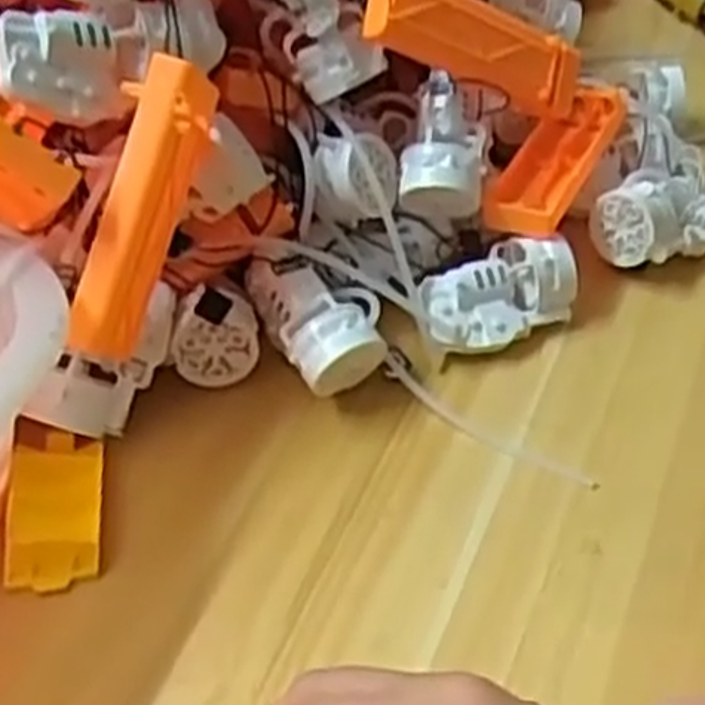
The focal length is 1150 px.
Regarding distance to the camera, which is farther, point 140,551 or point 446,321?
point 446,321

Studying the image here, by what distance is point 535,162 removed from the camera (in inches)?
20.78

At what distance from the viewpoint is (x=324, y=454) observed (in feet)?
1.526

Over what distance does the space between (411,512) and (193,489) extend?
0.087m

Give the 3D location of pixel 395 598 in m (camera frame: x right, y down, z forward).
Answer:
(0.016, 0.090, 0.417)

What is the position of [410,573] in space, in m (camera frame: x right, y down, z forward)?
(0.022, 0.082, 0.424)

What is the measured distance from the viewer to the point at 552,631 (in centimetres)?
40.3

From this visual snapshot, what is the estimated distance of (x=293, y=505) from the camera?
0.450 m

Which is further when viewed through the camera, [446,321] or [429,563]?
[446,321]

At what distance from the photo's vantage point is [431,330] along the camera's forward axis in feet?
1.594

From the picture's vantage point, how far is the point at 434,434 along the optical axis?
46.8 cm

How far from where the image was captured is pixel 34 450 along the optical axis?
46.3cm

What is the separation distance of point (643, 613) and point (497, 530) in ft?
0.208

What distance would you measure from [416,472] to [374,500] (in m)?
0.021

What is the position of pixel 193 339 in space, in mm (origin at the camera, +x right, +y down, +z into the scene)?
(-62, -5, 475)

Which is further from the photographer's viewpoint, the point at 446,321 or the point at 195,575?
the point at 446,321

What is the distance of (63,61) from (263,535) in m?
0.185

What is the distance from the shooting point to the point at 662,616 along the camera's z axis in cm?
40.1

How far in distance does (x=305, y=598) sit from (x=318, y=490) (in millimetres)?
50

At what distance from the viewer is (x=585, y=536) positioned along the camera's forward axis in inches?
16.69

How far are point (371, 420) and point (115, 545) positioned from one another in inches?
4.43
